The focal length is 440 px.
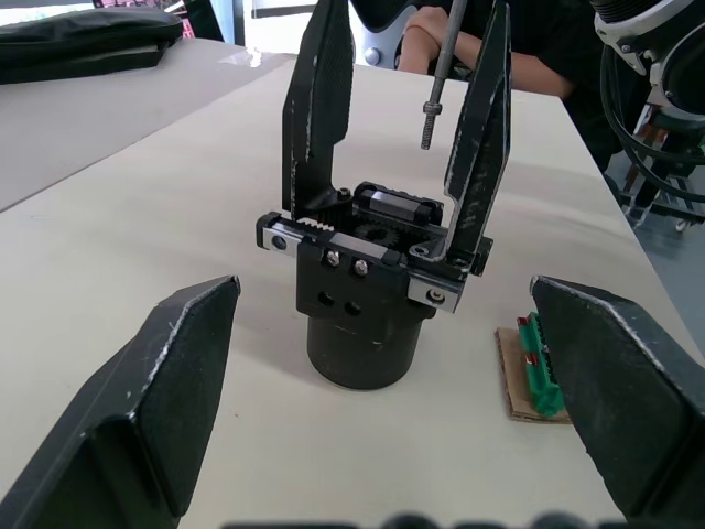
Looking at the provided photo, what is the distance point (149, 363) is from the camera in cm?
6.4

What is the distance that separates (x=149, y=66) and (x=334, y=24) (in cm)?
51.9

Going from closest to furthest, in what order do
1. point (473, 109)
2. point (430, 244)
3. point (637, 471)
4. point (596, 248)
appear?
point (637, 471), point (473, 109), point (430, 244), point (596, 248)

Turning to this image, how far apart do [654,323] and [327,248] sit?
8.8 cm

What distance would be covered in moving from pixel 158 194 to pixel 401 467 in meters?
0.234

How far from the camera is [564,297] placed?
0.087 m

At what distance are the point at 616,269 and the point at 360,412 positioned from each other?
196mm

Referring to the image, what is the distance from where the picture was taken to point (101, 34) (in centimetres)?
54.4

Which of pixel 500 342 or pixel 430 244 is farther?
pixel 500 342

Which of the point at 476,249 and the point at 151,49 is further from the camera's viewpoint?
the point at 151,49

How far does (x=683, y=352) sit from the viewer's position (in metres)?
0.064

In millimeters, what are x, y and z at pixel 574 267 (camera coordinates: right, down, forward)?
(137, 8, 263)

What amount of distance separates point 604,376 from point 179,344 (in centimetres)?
7.1

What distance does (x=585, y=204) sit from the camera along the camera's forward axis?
13.20 inches

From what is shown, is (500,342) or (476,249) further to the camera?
(500,342)

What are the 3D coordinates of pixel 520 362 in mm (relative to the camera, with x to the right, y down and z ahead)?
(75, 47, 189)

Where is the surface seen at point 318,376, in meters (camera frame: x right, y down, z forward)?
(-0.013, 0.050, 0.178)

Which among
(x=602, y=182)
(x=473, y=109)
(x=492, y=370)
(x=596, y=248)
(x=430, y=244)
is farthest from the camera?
(x=602, y=182)

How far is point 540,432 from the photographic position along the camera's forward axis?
0.538 feet

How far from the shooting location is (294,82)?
127 millimetres

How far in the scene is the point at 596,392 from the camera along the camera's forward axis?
7.4cm

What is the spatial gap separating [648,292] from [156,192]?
31.3 centimetres

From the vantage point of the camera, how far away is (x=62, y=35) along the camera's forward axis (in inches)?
19.87
